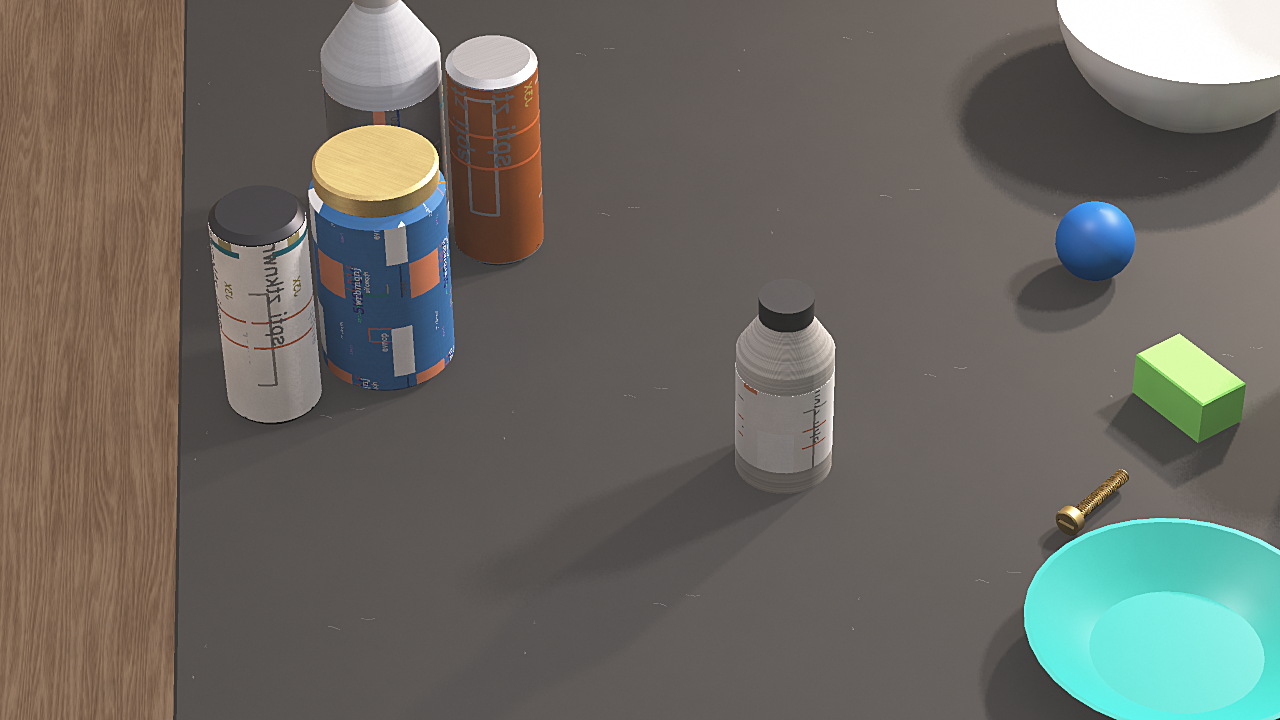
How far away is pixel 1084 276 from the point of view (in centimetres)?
200.0

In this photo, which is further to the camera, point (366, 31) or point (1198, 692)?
point (366, 31)

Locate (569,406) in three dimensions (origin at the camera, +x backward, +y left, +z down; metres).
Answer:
(-1.932, 0.040, 0.026)

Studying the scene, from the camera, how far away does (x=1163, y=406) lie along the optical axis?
191.6cm

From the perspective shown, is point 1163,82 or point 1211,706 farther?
point 1163,82

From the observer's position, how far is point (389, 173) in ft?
6.138

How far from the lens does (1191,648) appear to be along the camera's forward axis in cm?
177.1

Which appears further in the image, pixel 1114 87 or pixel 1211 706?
pixel 1114 87

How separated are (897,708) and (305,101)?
0.642 m

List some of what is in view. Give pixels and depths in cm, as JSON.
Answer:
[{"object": "ball", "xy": [1095, 241], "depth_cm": 198.4}, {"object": "block", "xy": [1188, 388], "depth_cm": 189.4}]

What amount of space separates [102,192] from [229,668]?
5.195 ft

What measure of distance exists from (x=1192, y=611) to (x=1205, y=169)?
15.76 inches

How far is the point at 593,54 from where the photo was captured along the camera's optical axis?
2.204 metres

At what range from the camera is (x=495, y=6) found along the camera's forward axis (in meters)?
2.248

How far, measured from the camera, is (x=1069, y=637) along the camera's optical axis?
1.771m

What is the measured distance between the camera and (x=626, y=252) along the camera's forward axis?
2042 millimetres

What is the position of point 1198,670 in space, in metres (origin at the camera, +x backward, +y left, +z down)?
(-1.759, -0.287, 0.160)

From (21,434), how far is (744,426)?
1307mm
